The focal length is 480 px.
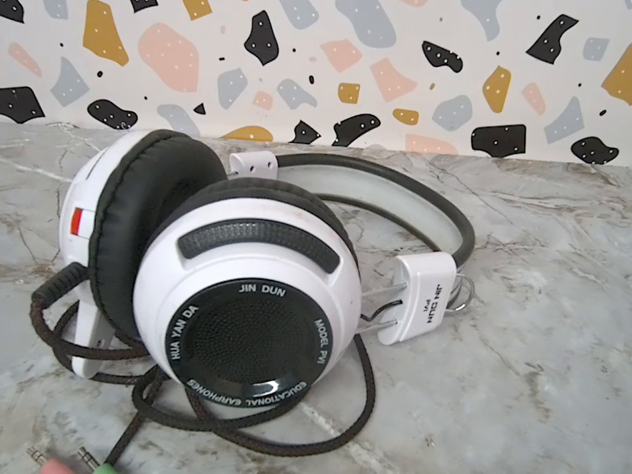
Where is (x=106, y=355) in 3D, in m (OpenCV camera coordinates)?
(-0.091, 0.049, 0.219)

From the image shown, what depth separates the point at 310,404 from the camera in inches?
9.32

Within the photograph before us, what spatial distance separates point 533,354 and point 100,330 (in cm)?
22.7

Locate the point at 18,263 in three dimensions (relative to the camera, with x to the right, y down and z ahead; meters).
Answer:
(-0.187, 0.016, 0.325)

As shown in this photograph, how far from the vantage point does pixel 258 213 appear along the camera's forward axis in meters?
0.190

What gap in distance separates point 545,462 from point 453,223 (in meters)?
0.148

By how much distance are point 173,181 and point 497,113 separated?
35.9 centimetres

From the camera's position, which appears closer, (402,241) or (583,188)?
(402,241)

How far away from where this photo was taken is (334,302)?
7.70 inches

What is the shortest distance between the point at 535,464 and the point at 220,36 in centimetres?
42.2

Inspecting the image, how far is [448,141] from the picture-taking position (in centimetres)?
49.3

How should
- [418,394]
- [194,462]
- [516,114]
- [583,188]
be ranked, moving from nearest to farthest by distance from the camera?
[194,462] < [418,394] < [583,188] < [516,114]

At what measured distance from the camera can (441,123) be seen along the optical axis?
1.587ft

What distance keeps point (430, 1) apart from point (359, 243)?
9.03 inches

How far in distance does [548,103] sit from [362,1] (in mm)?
203

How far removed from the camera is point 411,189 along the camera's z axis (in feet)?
1.131

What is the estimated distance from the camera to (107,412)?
0.771ft

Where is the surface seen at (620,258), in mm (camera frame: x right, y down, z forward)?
(224, 15, 332)

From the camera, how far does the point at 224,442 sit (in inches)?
8.74

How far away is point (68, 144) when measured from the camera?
1.504 feet

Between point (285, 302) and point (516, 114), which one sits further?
point (516, 114)

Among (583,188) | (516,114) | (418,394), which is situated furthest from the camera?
(516,114)

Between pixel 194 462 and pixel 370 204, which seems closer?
pixel 194 462
